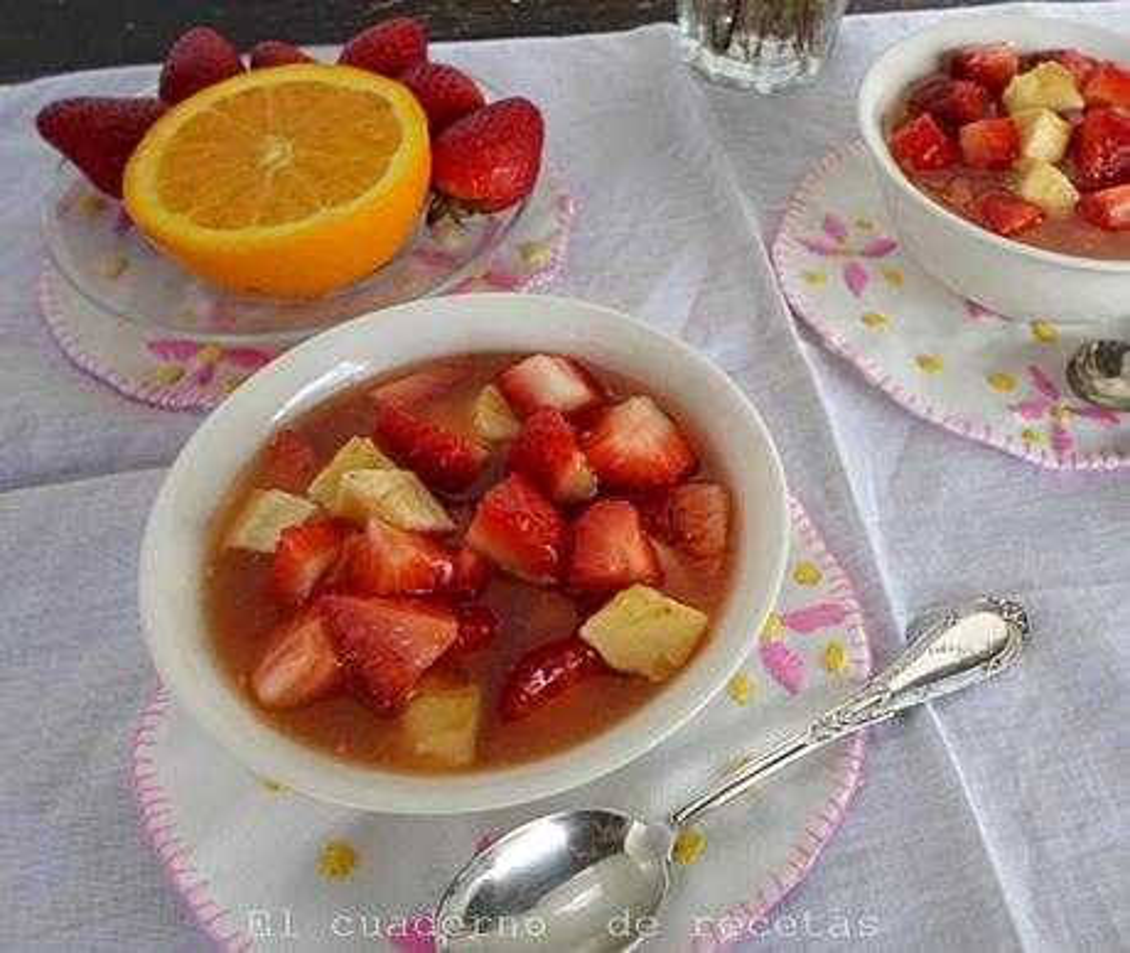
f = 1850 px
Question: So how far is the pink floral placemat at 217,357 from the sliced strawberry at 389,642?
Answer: Approximately 15.3 cm.

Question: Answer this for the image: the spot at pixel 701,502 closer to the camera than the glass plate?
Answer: Yep.

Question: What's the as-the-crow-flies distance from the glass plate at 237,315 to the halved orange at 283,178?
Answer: Approximately 4.2 cm.

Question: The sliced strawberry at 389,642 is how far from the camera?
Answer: Approximately 40.3 cm.

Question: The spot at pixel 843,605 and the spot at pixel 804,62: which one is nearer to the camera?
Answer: The spot at pixel 843,605.

